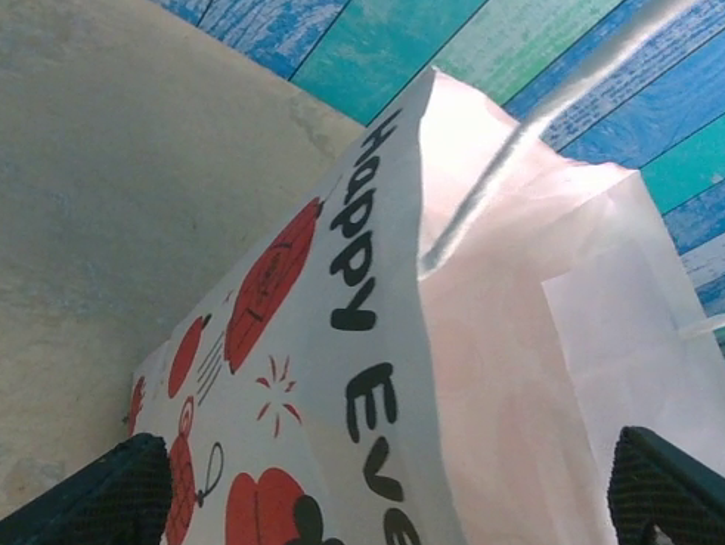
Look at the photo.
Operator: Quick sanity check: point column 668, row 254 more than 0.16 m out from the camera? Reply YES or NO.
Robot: YES.
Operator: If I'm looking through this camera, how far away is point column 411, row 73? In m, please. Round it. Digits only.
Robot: 0.55
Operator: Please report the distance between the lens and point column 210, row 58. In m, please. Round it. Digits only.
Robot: 0.49
